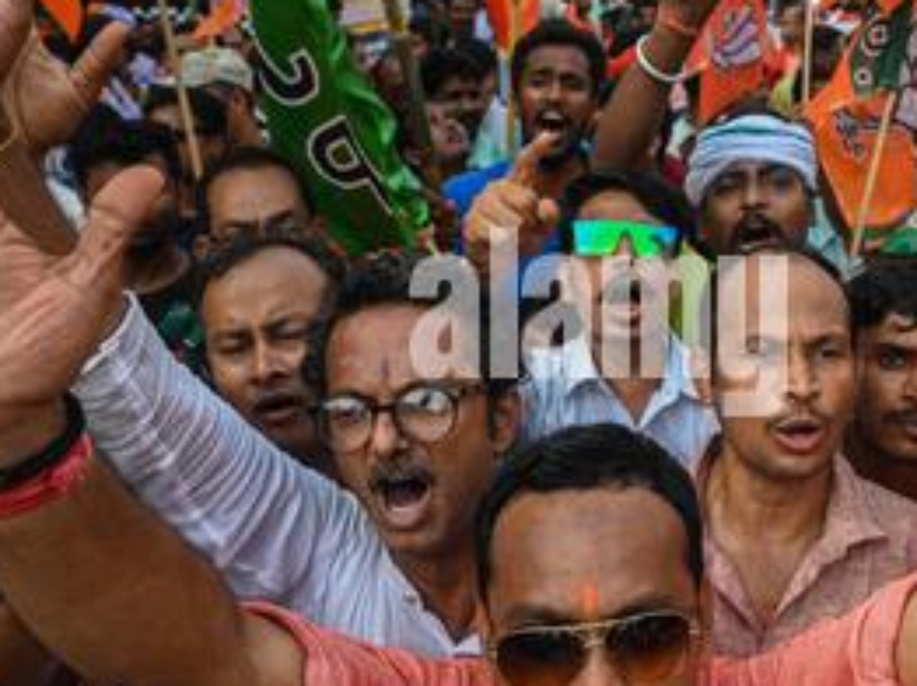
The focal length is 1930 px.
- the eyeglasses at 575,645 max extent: 11 centimetres
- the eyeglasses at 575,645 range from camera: 107 centimetres
